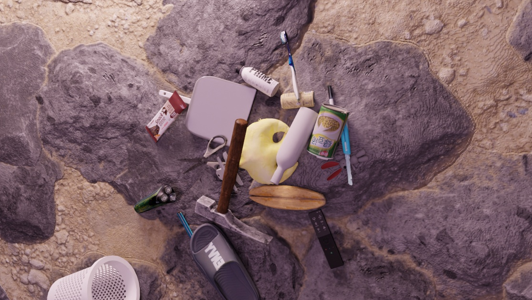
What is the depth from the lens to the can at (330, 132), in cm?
103.8
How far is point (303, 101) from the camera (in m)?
1.058
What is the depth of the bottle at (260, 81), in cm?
110.4
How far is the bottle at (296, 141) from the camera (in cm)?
105.8
